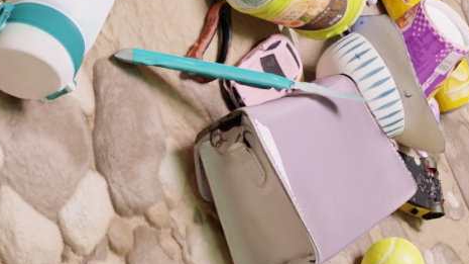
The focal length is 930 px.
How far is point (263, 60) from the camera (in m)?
0.868
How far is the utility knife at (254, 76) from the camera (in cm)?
77.4
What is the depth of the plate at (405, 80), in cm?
101.6
